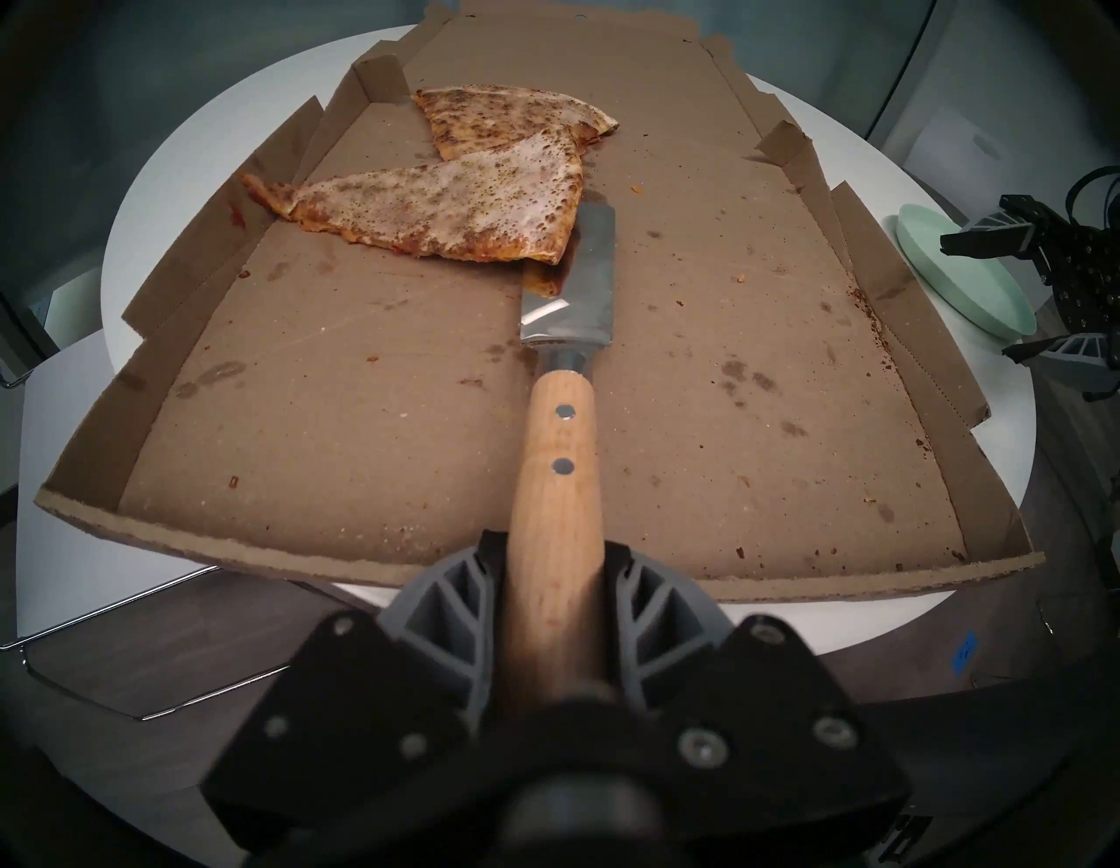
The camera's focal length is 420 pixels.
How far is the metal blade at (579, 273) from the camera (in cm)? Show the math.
Physical size ≈ 4.7 cm
Opposite edges: (523, 272), (614, 275)
Size in pixels = sqrt((614 - 523)^2 + (275 - 272)^2) = 91 px
Distance = focal length * physical size / size in pixels = 420 * 4.7 / 91 = 21.7 cm
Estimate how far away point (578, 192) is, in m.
0.230
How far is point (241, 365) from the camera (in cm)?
18.7
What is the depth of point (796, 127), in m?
0.350
